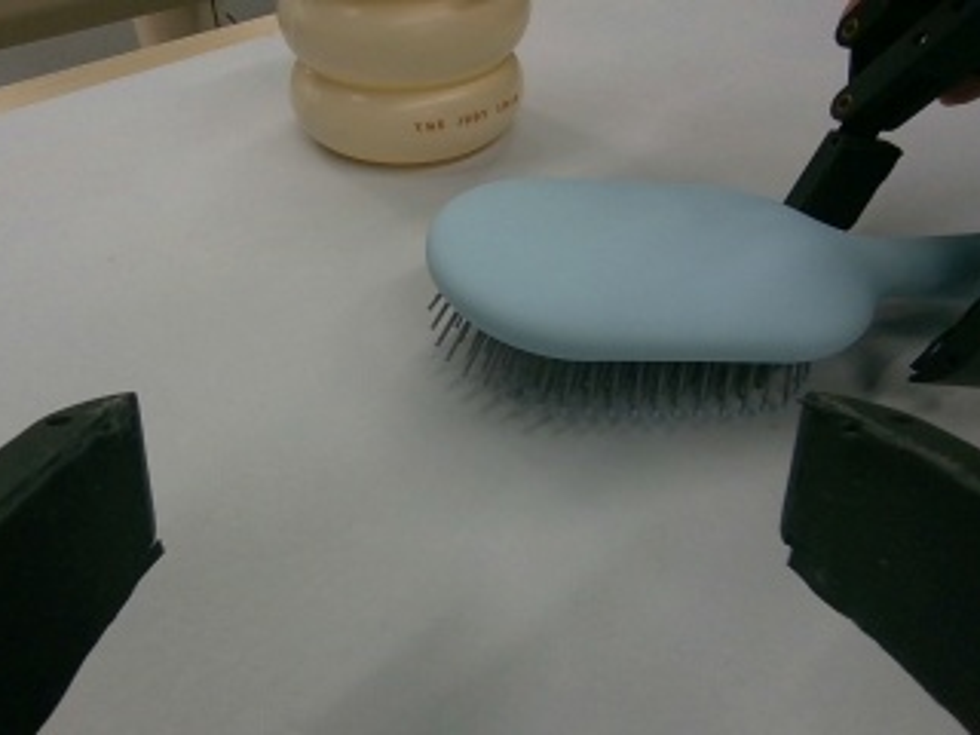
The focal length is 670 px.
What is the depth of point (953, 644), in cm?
6.7
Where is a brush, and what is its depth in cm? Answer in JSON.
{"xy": [650, 298], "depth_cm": 16.6}
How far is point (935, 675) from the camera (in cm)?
6.9
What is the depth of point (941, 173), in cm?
27.7
